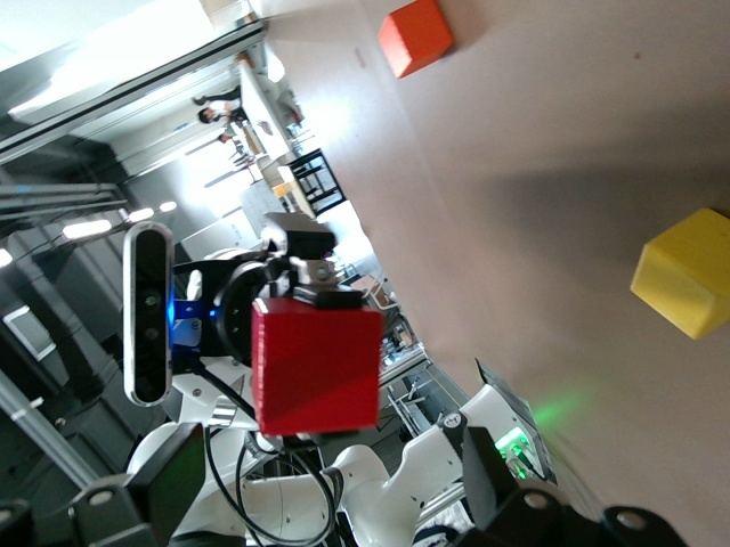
**Question:** Suppose the picture is reflected across a vertical line. Would the red block seen at column 315, row 356 then sit to the left or right of the yellow cube seen at column 682, row 272?
(a) right
(b) left
**Answer:** (a)

**Question:** Using a camera frame where z increases straight out from the lens, is the z value of the yellow cube seen at column 682, row 272 larger than that of the orange block seen at column 414, row 37?
(a) no
(b) yes
**Answer:** (a)

**Question:** To make space for a caption beside the yellow cube seen at column 682, row 272, away from the orange block seen at column 414, row 37, should the image be padded on the left or right edge?
(a) left
(b) right
**Answer:** (b)

